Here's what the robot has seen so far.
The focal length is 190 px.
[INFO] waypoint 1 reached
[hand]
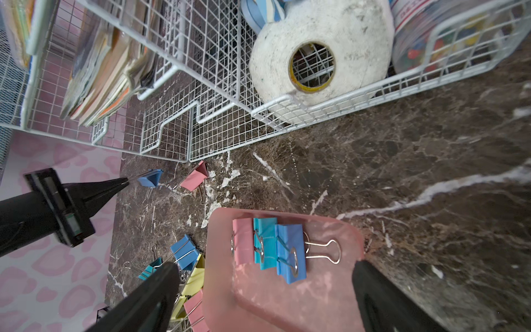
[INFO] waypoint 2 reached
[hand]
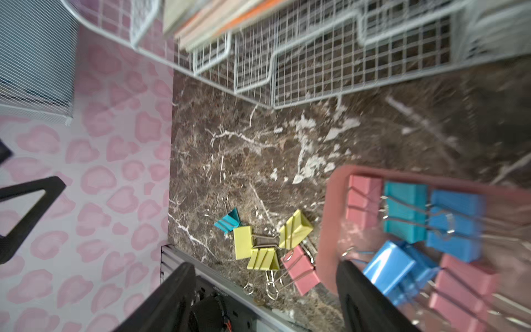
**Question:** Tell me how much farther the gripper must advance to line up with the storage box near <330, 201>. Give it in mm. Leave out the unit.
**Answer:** 138

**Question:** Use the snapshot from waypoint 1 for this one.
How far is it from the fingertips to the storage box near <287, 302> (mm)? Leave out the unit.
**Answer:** 147

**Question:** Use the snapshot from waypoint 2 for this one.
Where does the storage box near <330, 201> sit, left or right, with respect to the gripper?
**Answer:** right

